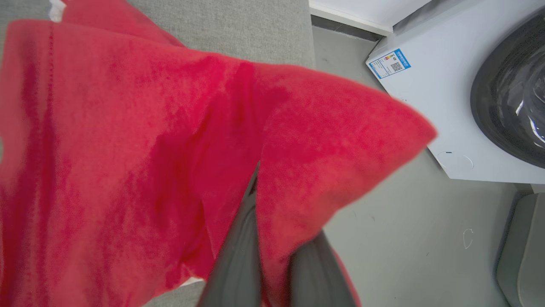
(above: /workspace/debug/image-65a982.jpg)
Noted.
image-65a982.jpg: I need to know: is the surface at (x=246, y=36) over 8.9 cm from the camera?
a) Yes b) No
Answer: a
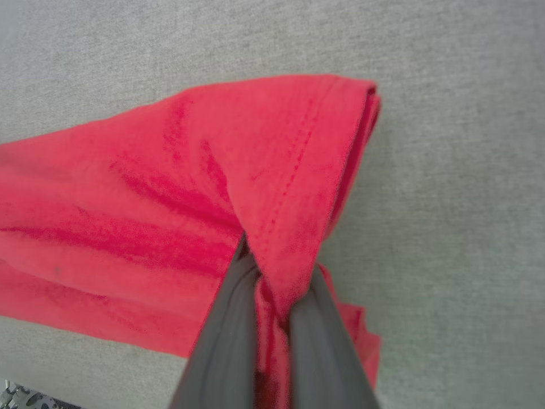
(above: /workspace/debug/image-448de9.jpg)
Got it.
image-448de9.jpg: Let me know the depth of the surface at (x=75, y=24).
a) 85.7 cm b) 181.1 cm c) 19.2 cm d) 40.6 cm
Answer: c
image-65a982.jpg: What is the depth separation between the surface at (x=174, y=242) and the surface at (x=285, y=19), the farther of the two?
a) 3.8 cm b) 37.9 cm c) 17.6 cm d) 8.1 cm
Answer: d
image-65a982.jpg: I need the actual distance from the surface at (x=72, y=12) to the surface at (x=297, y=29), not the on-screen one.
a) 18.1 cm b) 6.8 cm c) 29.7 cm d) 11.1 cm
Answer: a
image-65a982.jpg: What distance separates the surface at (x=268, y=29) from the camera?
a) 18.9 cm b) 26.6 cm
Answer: a
